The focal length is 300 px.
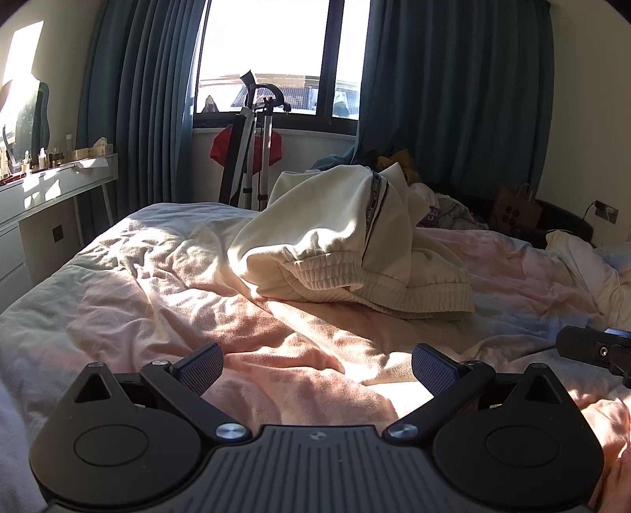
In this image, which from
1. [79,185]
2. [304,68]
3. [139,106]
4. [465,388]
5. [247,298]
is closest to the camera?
[465,388]

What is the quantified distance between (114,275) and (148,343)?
0.586ft

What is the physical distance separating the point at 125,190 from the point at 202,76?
0.865 meters

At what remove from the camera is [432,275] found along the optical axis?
0.412 meters

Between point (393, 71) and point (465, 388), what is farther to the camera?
point (393, 71)

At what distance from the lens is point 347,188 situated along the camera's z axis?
0.471 meters

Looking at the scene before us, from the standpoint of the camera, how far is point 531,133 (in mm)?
1473

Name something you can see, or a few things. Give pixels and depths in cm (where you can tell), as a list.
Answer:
- white dresser (51,193)
- pink bedsheet (275,336): 35.1 cm
- cream sweatshirt-like garment (347,240): 37.4 cm

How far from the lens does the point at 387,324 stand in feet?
1.287

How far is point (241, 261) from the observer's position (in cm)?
42.7

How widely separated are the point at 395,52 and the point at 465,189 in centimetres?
94.3

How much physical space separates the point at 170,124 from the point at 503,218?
2.020 meters

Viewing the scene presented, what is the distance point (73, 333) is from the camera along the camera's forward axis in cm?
25.1

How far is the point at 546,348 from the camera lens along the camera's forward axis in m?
0.360

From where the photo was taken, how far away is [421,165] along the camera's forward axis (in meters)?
1.576

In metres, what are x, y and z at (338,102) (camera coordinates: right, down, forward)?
(0.112, -1.077, 1.588)

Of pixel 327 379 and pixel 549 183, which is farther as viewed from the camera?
pixel 549 183

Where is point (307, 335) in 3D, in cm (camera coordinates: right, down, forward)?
(-1.6, 7.2, 35.7)
